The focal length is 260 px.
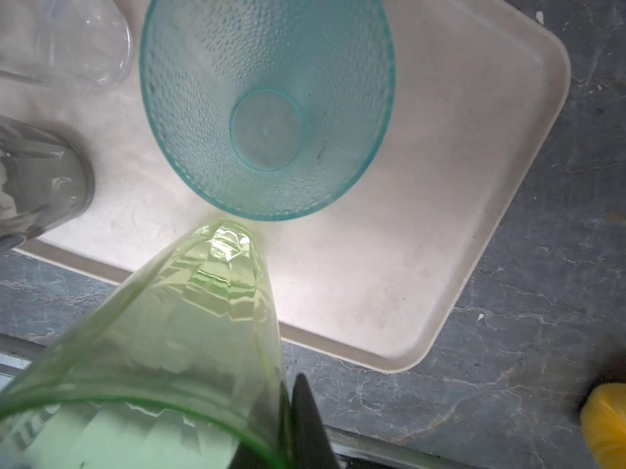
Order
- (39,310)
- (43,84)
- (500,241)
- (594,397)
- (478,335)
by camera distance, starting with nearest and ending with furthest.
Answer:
(43,84) < (39,310) < (500,241) < (478,335) < (594,397)

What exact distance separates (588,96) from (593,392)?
0.278 meters

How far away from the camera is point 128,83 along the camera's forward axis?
16.7 cm

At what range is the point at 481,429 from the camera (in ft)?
0.995

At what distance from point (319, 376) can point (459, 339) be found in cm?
14.1

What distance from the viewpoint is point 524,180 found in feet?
0.792

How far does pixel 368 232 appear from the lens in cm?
22.3

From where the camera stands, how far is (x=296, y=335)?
230mm

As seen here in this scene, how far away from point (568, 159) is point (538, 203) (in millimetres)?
39

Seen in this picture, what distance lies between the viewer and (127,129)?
0.569ft

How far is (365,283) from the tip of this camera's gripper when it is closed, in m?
0.149

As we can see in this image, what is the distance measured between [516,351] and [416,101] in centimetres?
25.3

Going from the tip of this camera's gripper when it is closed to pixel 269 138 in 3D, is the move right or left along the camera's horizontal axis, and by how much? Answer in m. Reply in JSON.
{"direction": "left", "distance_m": 0.025}

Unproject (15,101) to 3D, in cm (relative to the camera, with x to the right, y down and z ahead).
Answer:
(-19.9, -8.3, 15.7)

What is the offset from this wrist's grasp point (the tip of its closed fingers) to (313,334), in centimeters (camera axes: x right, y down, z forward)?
(0.8, 3.3, 14.2)

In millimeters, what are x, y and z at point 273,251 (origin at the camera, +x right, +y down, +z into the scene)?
(-34, 13, 213)

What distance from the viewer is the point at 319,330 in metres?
0.237

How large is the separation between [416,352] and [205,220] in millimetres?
217

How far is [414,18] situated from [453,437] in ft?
1.220

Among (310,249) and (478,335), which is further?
(478,335)

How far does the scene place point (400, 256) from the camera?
0.767 feet

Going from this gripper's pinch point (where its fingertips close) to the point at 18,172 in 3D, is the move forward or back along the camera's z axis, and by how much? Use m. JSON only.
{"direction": "forward", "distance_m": 0.018}

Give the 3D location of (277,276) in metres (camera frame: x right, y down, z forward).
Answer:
(-0.031, 0.033, 0.218)

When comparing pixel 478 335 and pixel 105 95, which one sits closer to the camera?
pixel 105 95

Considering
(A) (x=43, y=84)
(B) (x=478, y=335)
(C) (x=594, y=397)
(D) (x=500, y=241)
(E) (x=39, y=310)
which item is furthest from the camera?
(C) (x=594, y=397)

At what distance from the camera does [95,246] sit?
18.7cm

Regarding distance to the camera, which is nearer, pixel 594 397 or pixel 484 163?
pixel 484 163
